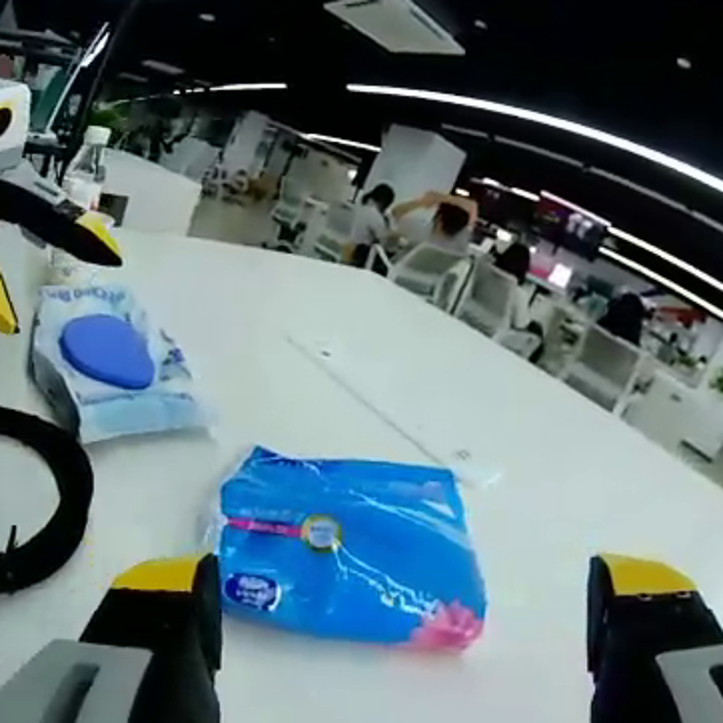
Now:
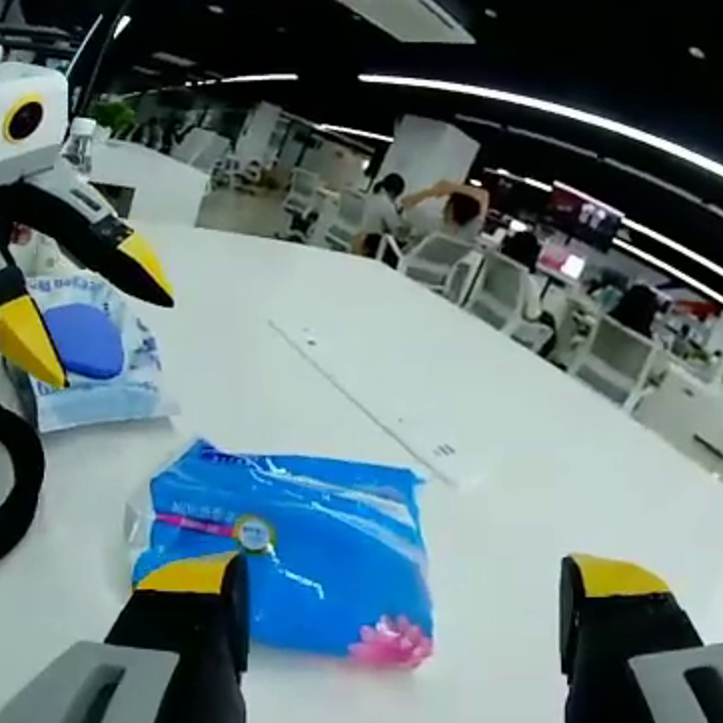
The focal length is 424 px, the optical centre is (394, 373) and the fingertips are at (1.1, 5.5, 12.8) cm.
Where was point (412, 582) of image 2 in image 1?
[467, 569]
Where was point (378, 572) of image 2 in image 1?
[435, 561]
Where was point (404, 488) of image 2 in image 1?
[448, 486]
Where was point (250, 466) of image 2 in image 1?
[314, 470]
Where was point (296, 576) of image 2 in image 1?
[363, 568]
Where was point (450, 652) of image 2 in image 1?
[496, 635]
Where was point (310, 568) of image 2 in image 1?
[376, 561]
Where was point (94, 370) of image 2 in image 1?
[125, 380]
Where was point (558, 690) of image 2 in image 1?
[587, 685]
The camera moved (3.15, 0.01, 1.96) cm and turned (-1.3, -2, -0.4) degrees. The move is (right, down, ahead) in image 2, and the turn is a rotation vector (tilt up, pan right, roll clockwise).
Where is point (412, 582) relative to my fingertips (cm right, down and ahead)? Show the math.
Match in image 1: (467, 569)
Lens distortion: too large to triangulate
Estimated depth ≈ 16.1 cm
Right of the camera ≈ 0.7 cm
Down from the camera ≈ 8.7 cm
From the fingertips = (right, down, depth) - fingertips = (0.7, 8.7, 16.1) - (1.1, 5.5, 12.8) = (-0.4, 3.2, 3.3) cm
Is that point where the fingertips would close? no
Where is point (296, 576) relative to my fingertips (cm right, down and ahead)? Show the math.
Match in image 1: (363, 568)
Lens distortion: too large to triangulate
Estimated depth ≈ 15.5 cm
Right of the camera ≈ -4.0 cm
Down from the camera ≈ 8.3 cm
From the fingertips = (right, down, depth) - fingertips = (-4.0, 8.3, 15.5) - (1.1, 5.5, 12.8) = (-5.1, 2.8, 2.7) cm
Is that point where the fingertips would close? no
